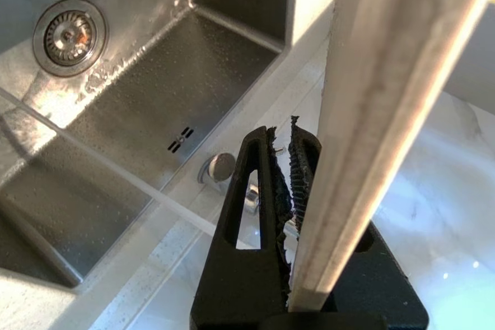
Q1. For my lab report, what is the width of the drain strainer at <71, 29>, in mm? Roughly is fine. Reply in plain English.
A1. Around 112 mm, I'd say.

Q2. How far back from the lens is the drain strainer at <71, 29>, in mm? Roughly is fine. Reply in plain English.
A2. I'd estimate 505 mm.

